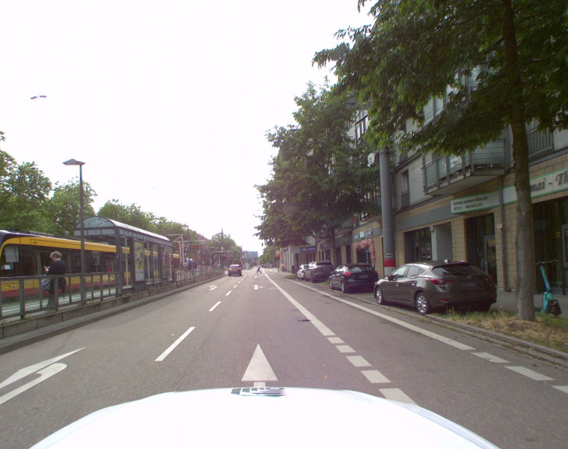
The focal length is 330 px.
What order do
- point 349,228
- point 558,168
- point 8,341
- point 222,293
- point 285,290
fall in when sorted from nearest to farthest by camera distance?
point 8,341
point 558,168
point 222,293
point 285,290
point 349,228

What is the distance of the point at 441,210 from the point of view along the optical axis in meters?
16.8

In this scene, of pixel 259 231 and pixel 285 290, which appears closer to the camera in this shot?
pixel 285 290

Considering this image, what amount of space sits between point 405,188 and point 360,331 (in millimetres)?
16126

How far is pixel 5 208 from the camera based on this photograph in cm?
4111

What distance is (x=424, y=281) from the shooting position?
902 centimetres

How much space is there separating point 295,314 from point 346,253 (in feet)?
80.9

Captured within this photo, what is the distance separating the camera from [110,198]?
70665 millimetres

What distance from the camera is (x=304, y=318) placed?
8.95 m

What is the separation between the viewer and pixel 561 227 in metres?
11.0

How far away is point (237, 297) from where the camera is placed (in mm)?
15037

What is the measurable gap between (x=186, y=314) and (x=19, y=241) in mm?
10793

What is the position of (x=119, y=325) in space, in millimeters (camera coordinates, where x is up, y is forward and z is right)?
(-2550, 7782, -4225)

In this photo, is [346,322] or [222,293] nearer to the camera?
[346,322]

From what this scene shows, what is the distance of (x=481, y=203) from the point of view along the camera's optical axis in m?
13.7

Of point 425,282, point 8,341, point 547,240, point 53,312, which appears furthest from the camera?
point 547,240

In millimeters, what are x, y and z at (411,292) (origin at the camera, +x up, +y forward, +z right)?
(-1973, 9692, 3649)

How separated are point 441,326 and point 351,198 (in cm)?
1489

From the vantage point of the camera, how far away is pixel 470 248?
15.0 meters

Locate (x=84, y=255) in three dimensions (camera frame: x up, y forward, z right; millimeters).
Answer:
(-948, 9787, -6351)

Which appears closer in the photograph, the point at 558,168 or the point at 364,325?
the point at 364,325

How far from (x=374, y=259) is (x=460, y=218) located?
10.7m

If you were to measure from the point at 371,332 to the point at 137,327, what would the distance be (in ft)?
18.1
